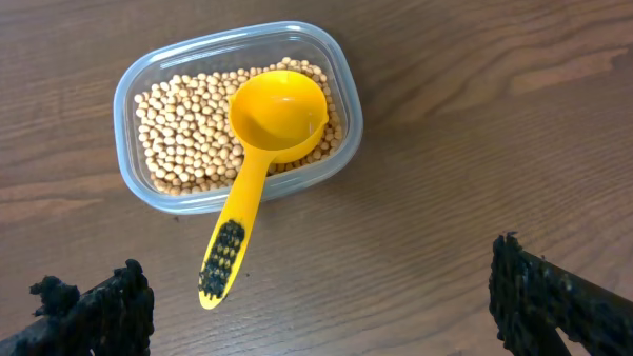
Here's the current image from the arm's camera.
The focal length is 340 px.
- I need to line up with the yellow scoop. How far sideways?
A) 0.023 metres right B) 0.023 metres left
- B) 0.023 metres left
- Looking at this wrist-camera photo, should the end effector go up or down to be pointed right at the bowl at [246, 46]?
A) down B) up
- B) up
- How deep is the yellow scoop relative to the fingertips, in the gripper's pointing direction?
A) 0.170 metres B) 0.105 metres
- A) 0.170 metres
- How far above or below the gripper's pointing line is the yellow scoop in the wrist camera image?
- 0.008 metres up
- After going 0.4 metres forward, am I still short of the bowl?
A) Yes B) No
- B) No
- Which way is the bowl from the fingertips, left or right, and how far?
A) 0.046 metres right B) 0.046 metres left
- B) 0.046 metres left
